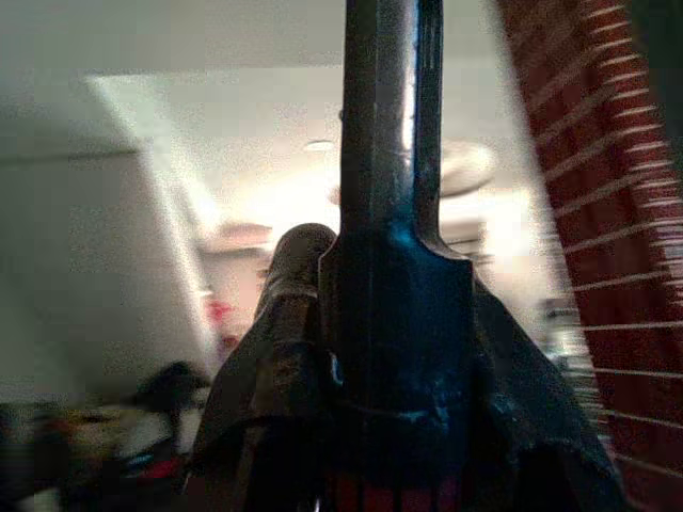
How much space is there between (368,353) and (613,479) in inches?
1.34

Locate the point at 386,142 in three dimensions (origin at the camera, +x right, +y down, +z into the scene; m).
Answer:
(0.006, -0.016, 0.062)

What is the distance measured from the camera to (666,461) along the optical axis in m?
0.454

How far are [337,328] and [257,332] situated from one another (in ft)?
0.053

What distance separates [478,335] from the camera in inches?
2.47

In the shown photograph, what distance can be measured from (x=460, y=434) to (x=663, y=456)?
0.544 metres

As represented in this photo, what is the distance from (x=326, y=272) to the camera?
64 mm

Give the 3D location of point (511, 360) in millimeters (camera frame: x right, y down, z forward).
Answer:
(23, 15, 60)

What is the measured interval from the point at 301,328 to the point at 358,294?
12 mm

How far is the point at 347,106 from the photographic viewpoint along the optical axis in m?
0.067

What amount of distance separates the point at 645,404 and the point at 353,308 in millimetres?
550

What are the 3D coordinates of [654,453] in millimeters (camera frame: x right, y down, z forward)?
(332, 216, 466)

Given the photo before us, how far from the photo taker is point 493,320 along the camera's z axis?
0.066 meters

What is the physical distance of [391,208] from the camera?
60 mm

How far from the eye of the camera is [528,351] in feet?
0.207

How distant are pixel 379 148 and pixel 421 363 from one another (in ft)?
0.099

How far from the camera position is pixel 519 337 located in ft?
0.215

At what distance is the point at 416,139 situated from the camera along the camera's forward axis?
0.200 ft
